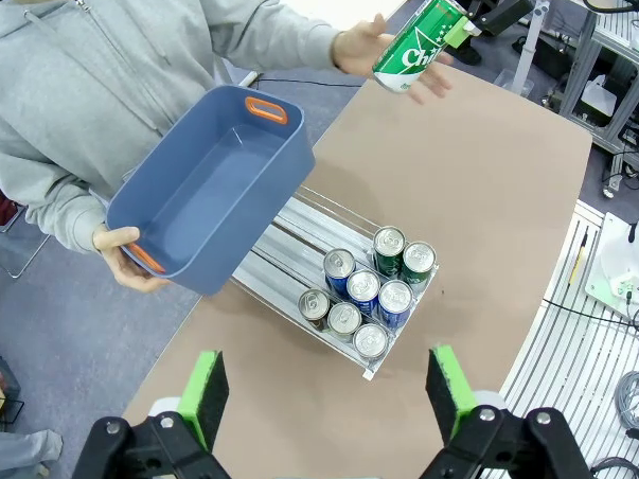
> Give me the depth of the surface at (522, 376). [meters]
0.718
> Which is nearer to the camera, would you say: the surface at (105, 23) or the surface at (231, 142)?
surface at (105, 23)
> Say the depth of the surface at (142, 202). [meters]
0.588
